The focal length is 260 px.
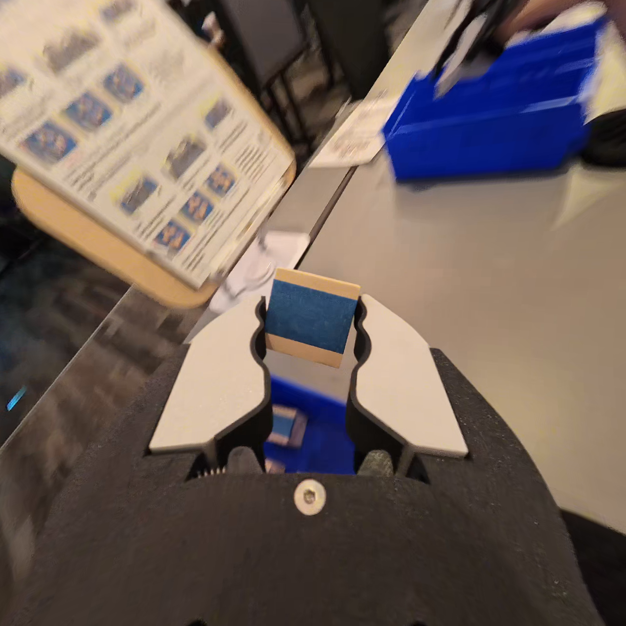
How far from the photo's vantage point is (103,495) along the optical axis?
52 millimetres

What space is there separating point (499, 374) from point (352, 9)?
1.51 m

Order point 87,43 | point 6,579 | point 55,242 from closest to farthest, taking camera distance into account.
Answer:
point 87,43 < point 6,579 < point 55,242

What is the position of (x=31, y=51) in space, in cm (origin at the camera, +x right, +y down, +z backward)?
(-30.9, -28.7, -28.8)

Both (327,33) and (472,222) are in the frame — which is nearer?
(472,222)

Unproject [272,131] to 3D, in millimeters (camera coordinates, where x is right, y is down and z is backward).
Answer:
(-69, -313, -453)

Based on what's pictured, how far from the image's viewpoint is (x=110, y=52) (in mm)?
323

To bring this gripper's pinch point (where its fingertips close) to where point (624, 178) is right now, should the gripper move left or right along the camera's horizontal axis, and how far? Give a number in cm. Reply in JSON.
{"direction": "right", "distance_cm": 43.1}

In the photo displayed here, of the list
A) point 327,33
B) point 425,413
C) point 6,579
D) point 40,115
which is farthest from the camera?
point 6,579

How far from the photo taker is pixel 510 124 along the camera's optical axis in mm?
385

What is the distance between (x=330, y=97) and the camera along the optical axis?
281.3 centimetres

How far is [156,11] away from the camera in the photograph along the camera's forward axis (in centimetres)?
35.0

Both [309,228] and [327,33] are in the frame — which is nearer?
[309,228]

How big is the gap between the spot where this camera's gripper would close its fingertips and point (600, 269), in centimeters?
39.0

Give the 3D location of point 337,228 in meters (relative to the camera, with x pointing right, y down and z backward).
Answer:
(0.051, -0.179, -0.552)

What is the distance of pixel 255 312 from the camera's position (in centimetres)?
11.0

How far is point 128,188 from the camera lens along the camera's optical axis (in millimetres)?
330

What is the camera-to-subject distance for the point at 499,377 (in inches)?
11.85

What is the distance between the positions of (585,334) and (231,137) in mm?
534

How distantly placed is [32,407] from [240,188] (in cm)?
285.4

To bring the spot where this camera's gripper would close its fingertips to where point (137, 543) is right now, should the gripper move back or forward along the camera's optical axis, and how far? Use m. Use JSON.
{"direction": "back", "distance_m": 0.101}

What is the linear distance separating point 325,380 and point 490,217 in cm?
36.3

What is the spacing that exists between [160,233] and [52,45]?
22.2cm

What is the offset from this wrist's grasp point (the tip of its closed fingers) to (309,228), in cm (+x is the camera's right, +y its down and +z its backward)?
(-0.7, -18.2, -44.7)

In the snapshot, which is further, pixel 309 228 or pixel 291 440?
pixel 309 228

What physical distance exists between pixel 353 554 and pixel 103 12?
1.842ft

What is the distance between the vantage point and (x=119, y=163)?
0.32 m
